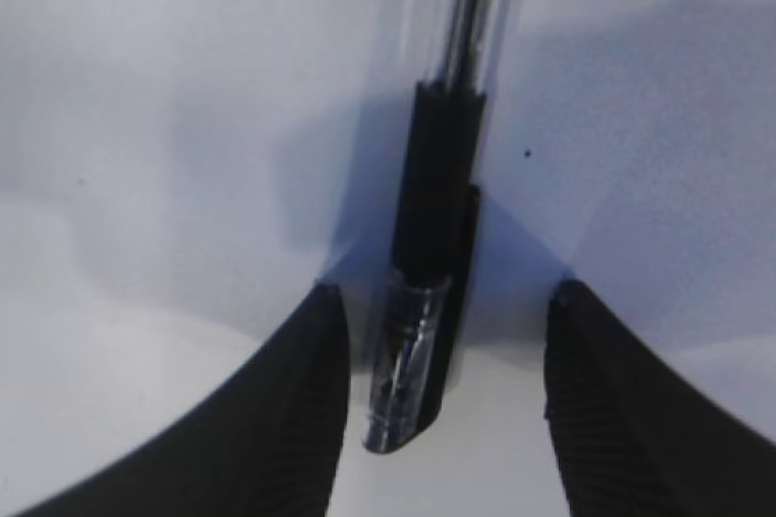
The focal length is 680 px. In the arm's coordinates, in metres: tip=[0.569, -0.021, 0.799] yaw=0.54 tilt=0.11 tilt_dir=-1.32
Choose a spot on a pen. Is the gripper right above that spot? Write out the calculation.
Pen: pixel (450, 102)
Spot straight below the gripper: (442, 304)
Gap right in the picture ≈ 0.001 m
Gap up in the picture ≈ 0.041 m
Picture right, in the arm's axes = (cos(yaw), sin(yaw)) = (cos(0.54), sin(0.54)) = (0.858, 0.514)
Picture up, in the arm's axes = (-sin(yaw), cos(yaw)) = (-0.514, 0.858)
Move = gap right × picture right + gap up × picture up = 0.001 × (0.858, 0.514) + 0.041 × (-0.514, 0.858) = (-0.020, 0.036) m
Goal = tip + move = (0.569, -0.021) + (-0.020, 0.036) = (0.549, 0.015) m
Length of the move = √((-0.020)² + 0.036²) = 0.041 m
Lined up (within 0.02 m)? 0.041 ≥ 0.02, so no
